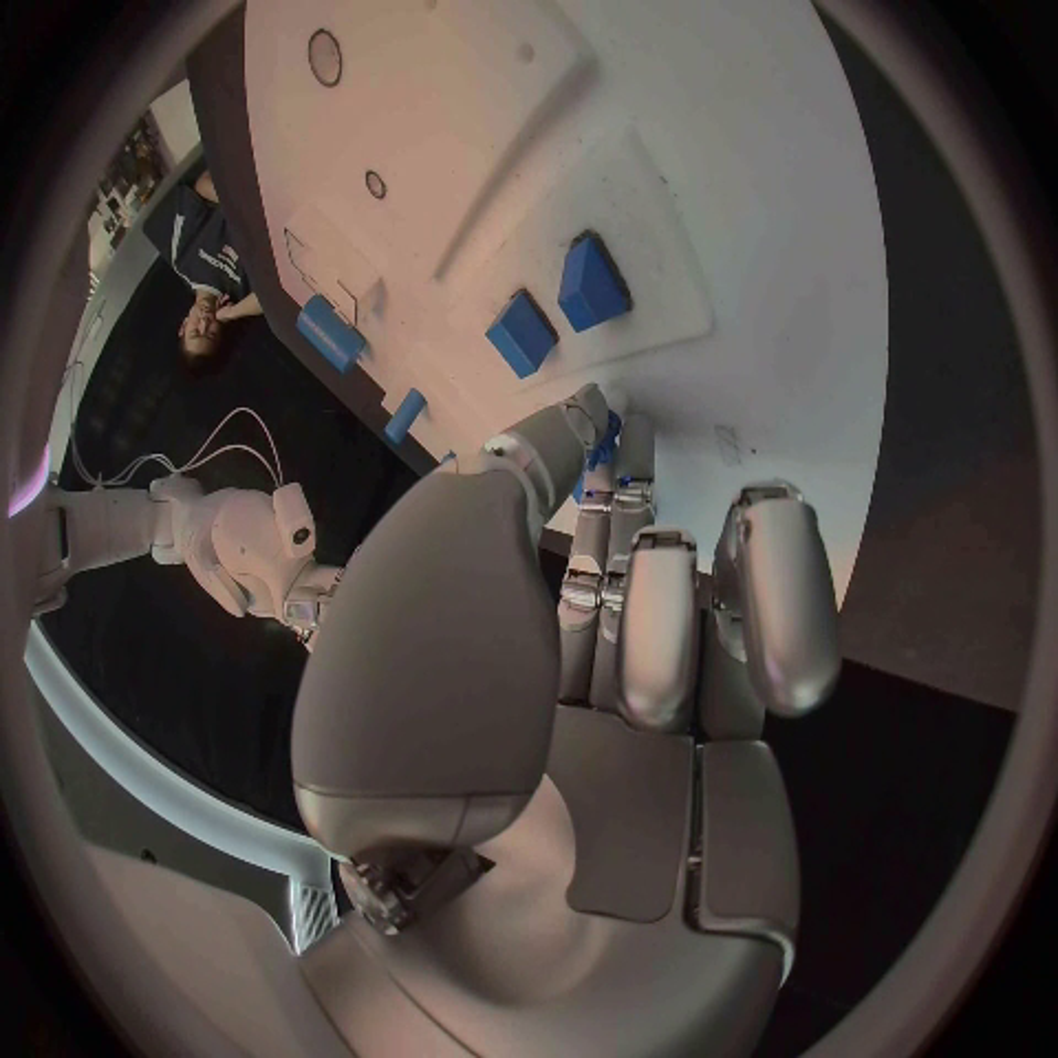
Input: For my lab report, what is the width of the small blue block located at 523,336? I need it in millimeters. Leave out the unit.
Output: 20
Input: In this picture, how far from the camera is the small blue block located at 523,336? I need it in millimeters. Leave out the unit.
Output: 101
